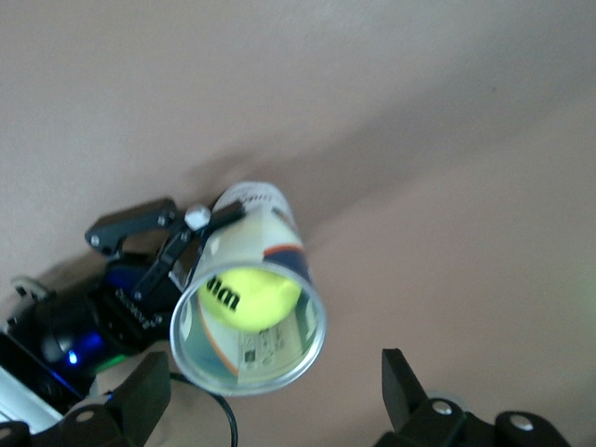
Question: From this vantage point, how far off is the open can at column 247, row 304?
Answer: 22.4 centimeters

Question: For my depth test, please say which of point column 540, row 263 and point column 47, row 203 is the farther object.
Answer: Point column 540, row 263

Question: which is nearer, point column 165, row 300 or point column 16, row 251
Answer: Point column 165, row 300

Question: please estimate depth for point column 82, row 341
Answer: 23.1 centimeters

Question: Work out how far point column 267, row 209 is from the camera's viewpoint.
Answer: 25.9 centimeters

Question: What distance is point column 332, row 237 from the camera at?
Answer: 39.0 centimeters

